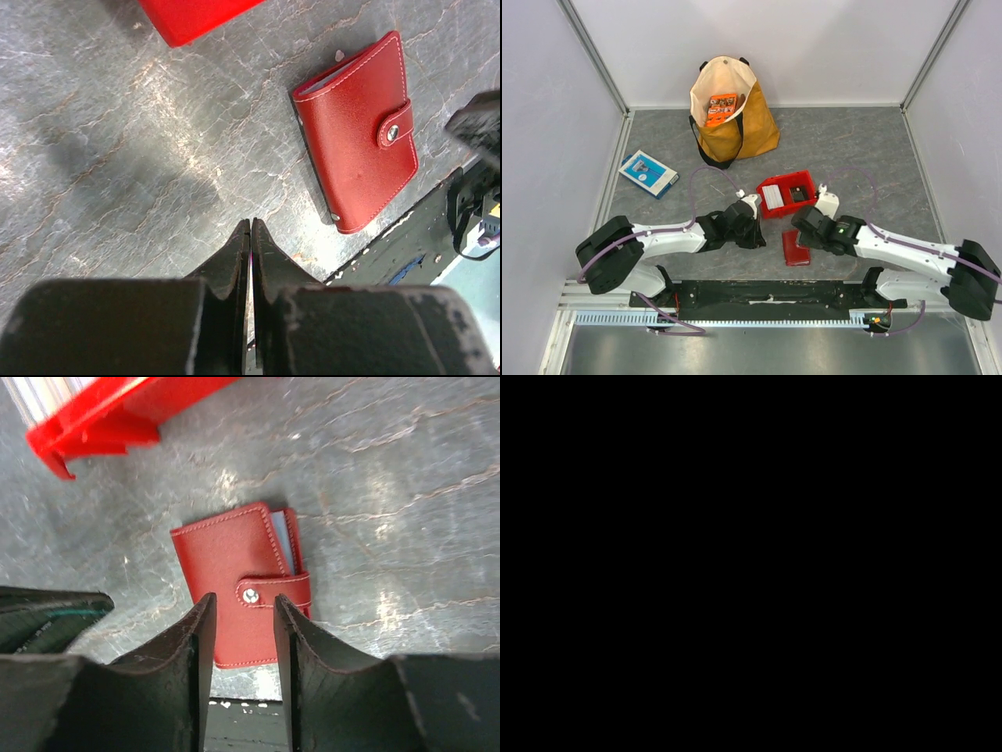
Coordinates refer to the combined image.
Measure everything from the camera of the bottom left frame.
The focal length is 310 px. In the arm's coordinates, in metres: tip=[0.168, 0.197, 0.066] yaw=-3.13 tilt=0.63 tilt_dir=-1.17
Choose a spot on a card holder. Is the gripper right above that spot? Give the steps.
Card holder: pixel (235, 588)
Spot straight below the gripper: (261, 577)
Gap right in the image ≈ -0.016 m
Gap up in the image ≈ -0.009 m
Image right, in the arm's axes = (cos(yaw), sin(yaw)) = (cos(-3.13), sin(-3.13)) = (-1.000, -0.012)
Image up, in the arm's axes = (-sin(yaw), cos(yaw)) = (0.012, -1.000)
Move = gap right × image right + gap up × image up = -0.016 × (-1.000, -0.012) + (-0.009) × (0.012, -1.000) = (0.016, 0.009) m
New position = tip + move = (0.168, 0.197) + (0.016, 0.009) = (0.184, 0.206) m
Length of the move = √(0.016² + 0.009²) = 0.018 m
Lined up (within 0.02 m)? 0.018 < 0.02, so yes
